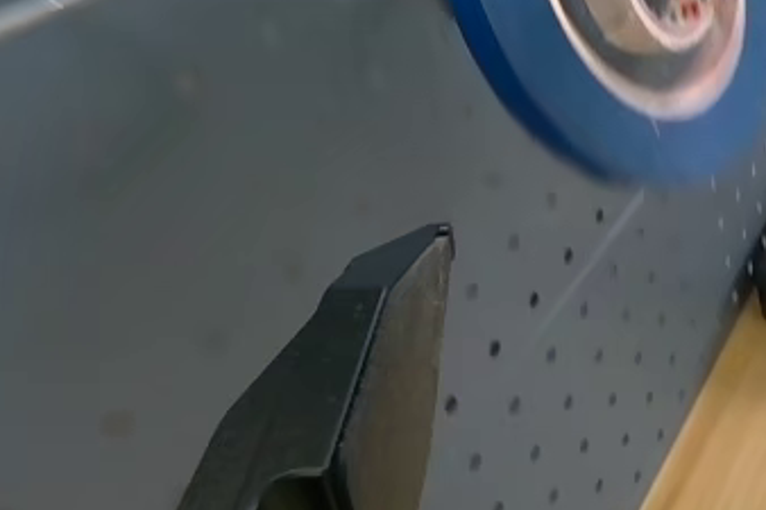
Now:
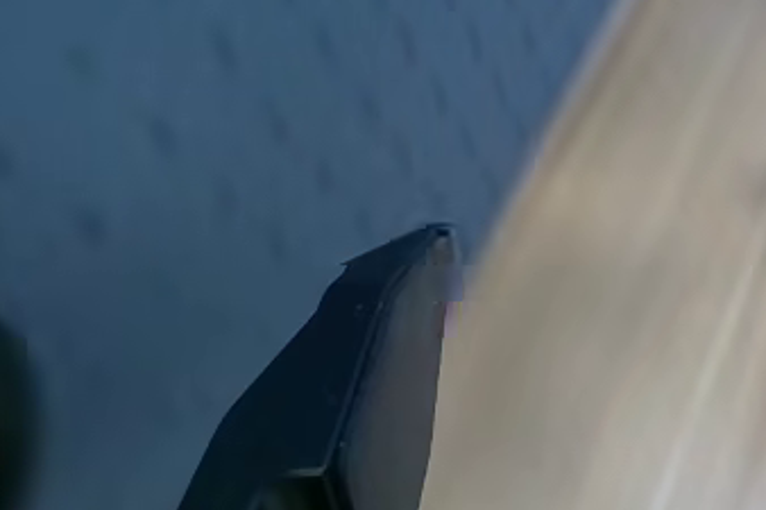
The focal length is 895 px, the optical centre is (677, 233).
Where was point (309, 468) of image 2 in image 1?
on the gripper
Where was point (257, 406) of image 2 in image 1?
on the gripper
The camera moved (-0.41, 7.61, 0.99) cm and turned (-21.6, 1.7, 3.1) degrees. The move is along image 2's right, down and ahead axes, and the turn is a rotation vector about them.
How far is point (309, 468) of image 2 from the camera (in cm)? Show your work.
Same point in image 1: it moves with the camera, so can't triangulate
Estimated depth: about 7.8 cm
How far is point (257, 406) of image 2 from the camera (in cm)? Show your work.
Same point in image 1: it moves with the camera, so can't triangulate
Estimated depth: about 8.5 cm
